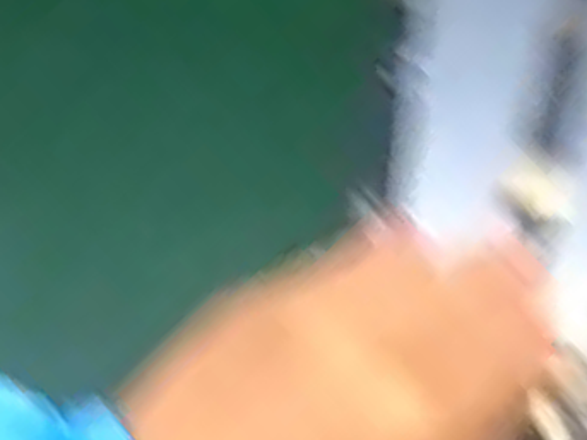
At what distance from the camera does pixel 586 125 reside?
37.9 cm

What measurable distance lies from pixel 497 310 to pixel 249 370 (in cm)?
7.4

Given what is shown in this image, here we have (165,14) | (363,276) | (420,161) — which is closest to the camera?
(363,276)

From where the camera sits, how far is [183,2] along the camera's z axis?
43.6cm

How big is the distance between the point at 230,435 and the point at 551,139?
144 mm

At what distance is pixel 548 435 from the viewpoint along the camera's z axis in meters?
0.336

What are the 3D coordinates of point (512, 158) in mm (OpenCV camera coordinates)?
(67, -19, 377)

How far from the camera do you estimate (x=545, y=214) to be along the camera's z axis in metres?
0.368

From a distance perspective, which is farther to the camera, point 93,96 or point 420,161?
point 93,96

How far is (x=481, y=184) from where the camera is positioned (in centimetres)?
37.4

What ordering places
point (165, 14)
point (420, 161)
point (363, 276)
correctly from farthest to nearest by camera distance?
point (165, 14) → point (420, 161) → point (363, 276)

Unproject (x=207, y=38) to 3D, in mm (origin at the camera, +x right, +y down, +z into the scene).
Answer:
(-30, -64, 434)

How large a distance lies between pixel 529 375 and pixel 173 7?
0.617ft

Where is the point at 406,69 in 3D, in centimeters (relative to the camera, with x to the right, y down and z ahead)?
(3.6, -4.8, 39.3)

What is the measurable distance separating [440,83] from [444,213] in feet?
0.149

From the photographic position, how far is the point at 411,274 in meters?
0.341

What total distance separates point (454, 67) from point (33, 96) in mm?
149

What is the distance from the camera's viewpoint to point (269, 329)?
31.8 cm

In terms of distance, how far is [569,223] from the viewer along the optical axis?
1.204 ft

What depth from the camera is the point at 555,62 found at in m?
0.389

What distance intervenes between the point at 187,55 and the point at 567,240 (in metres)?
0.151

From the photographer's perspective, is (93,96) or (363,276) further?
(93,96)
